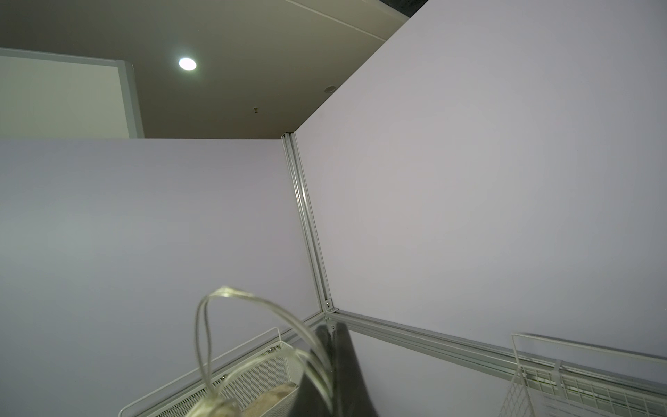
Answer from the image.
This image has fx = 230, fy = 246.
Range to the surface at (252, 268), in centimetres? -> Roughly 62.8 centimetres.
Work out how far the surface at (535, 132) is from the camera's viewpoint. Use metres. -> Roughly 0.305 metres.
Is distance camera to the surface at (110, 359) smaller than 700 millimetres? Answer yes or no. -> Yes.
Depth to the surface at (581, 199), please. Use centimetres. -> Roughly 28.2 centimetres.
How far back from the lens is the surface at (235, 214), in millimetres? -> Roughly 627 millimetres.
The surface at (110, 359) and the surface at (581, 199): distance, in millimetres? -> Roughly 790 millimetres.
